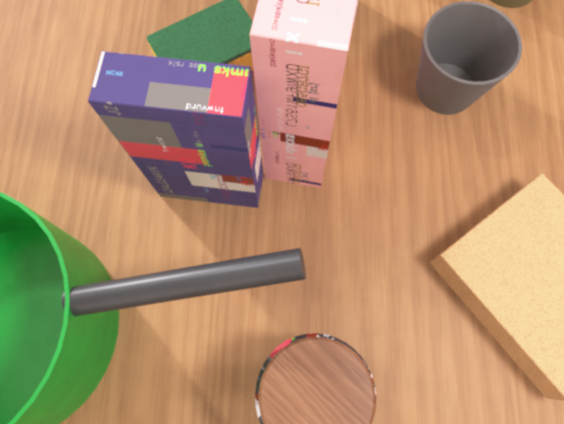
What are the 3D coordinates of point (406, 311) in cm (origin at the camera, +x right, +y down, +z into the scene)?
(11.6, 9.2, 44.9)

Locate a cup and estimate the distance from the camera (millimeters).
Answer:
[465,55], 505 millimeters

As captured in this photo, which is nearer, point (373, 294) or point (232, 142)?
point (232, 142)

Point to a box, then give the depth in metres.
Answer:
(184, 125), 0.322 metres

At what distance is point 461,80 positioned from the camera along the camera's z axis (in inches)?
16.92

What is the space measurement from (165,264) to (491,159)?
34.3 cm

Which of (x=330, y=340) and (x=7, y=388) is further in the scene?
(x=7, y=388)

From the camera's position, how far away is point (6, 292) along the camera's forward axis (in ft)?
1.486

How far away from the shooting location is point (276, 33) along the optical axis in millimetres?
273

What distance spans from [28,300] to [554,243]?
1.583 ft

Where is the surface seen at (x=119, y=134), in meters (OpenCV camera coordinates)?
(-0.118, -0.056, 0.350)

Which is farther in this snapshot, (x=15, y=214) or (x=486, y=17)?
(x=486, y=17)

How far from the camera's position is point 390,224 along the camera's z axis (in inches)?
18.65

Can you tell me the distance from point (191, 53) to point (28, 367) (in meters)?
0.333

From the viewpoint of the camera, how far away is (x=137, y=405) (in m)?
0.427

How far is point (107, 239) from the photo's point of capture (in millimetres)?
472

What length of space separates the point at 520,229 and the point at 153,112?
0.332 m

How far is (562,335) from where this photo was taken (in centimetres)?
40.7

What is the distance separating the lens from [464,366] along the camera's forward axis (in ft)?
1.424
